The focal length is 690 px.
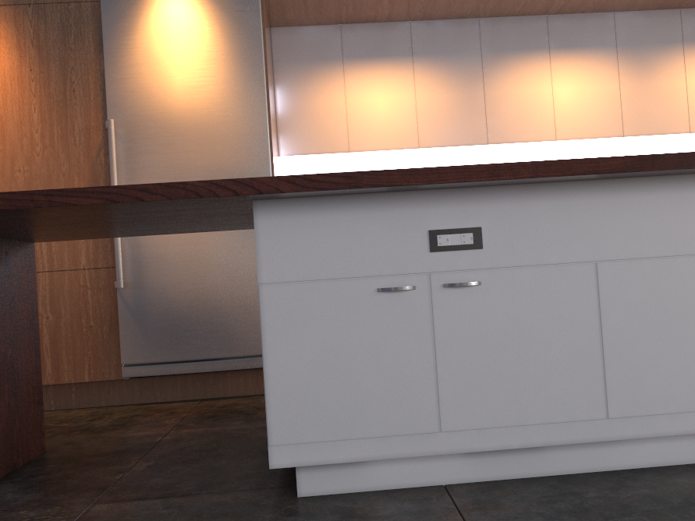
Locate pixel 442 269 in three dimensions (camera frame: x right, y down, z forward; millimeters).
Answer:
(289, 26, 2089)

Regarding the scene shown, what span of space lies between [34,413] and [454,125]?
3.19m

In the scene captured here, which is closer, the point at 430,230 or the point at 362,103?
the point at 430,230

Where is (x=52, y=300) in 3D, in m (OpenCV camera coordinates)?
(-1.74, 0.24, 4.13)

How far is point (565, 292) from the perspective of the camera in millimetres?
2099

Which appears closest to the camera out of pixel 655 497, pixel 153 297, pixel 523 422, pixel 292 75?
pixel 655 497

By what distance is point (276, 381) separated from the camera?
6.77 ft

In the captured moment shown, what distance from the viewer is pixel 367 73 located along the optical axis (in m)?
4.79

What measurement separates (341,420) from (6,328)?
1.50 m

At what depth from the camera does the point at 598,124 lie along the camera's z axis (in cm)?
483

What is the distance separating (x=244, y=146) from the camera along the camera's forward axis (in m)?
4.15

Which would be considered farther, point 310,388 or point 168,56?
point 168,56

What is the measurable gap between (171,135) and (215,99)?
1.11 ft

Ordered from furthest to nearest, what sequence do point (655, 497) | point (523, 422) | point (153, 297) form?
1. point (153, 297)
2. point (523, 422)
3. point (655, 497)

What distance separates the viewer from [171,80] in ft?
13.6

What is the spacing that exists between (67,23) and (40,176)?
93cm

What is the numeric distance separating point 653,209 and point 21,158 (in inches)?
140

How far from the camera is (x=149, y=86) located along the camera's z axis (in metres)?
4.13

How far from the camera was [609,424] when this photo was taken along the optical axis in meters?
2.09

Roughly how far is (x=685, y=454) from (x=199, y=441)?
1.91 metres

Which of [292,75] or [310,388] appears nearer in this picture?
[310,388]

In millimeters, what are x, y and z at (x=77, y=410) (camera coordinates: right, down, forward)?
(-1587, 882, 4109)

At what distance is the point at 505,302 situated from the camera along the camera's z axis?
2.09 metres
